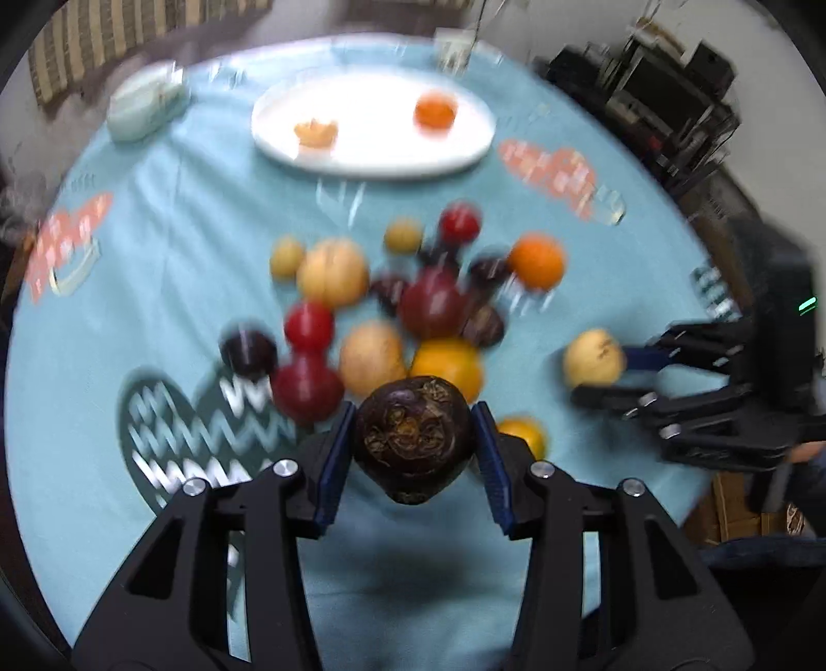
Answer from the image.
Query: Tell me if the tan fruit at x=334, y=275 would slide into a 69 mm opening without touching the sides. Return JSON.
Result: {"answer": true}
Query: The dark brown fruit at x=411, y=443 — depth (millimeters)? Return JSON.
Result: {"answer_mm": 99}
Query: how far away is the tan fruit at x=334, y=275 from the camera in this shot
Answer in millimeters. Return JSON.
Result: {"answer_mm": 172}
